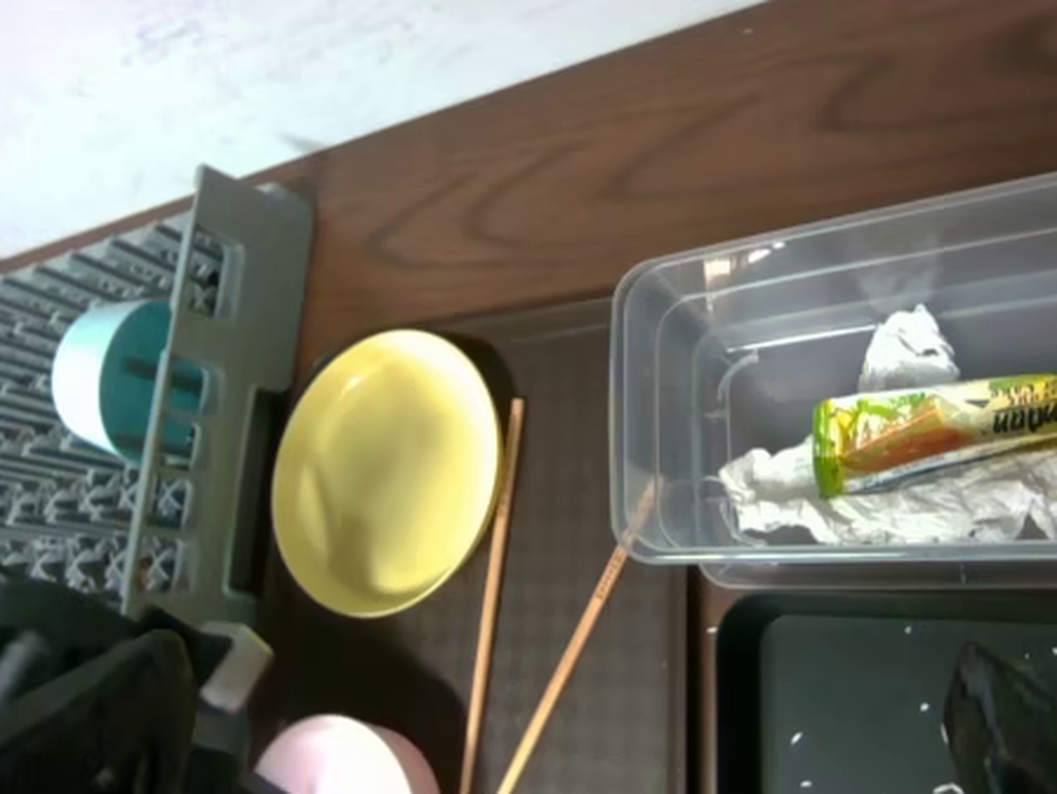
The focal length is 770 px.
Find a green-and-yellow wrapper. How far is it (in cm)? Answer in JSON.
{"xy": [909, 432], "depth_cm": 33.0}
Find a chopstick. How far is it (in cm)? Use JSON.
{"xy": [516, 404], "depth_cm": 47.0}
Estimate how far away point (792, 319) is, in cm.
37.7
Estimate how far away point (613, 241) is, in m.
0.470
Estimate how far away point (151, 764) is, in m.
0.087
